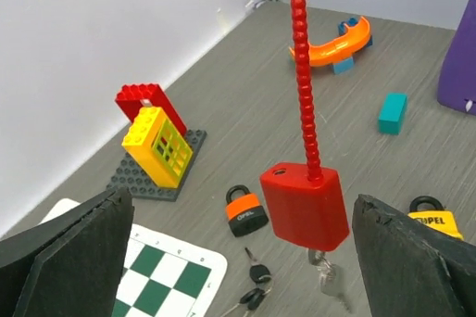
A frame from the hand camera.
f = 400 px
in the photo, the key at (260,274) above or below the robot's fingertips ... below
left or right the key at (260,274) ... right
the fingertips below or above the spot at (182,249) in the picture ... above
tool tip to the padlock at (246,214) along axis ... 17 centimetres
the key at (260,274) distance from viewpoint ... 44 centimetres
